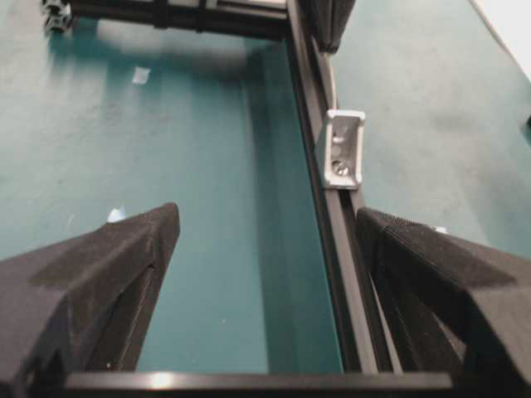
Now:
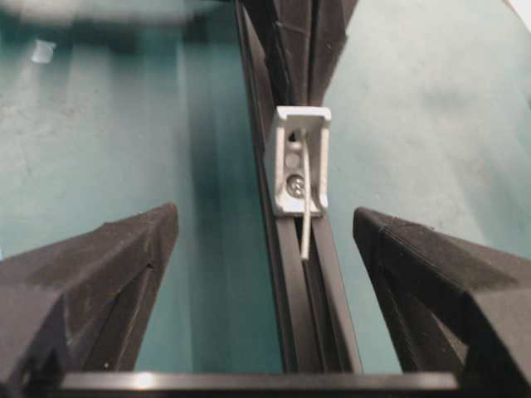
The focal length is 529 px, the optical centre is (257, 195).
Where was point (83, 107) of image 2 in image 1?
[173, 116]
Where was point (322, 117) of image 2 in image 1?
[358, 117]
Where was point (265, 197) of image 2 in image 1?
[315, 181]
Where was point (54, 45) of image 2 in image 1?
[149, 70]
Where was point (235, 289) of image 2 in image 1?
[291, 246]
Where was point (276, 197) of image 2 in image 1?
[325, 174]
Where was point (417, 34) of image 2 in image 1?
[429, 71]
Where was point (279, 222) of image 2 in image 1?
[327, 193]
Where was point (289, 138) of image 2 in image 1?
[334, 135]
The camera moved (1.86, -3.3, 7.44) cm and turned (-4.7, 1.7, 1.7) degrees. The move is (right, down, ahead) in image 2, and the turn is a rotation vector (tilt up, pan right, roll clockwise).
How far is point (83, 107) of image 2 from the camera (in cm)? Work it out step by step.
Match in image 1: (173, 116)
Lens distortion: small
Without the rotation = (173, 116) rotated by (4.7, -1.7, -1.7) degrees = (152, 73)
Parallax in x = 152 − 83 = 69 px
Pixels from centre = 152 − 257 = -105 px
Depth = (focal length × move right − pixels from centre × move ahead) / parallax = (529 × 1.86 − (-105) × 7.44) / 69 = (983.94 − (-781.2)) / 69 = 1765.14 / 69 = 25.6 cm
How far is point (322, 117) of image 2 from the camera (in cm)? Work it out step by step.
Match in image 1: (358, 117)
Lens distortion: small
Without the rotation = (358, 117) rotated by (4.7, -1.7, -1.7) degrees = (340, 70)
Parallax in y = 70 − 117 = -47 px
Pixels from centre = 70 − 195 = -125 px
Depth = (focal length × move down − pixels from centre × move ahead) / parallax = (529 × (-3.3) − (-125) × 7.44) / (-47) = (-1745.7 − (-930)) / (-47) = -815.7 / (-47) = 17.4 cm
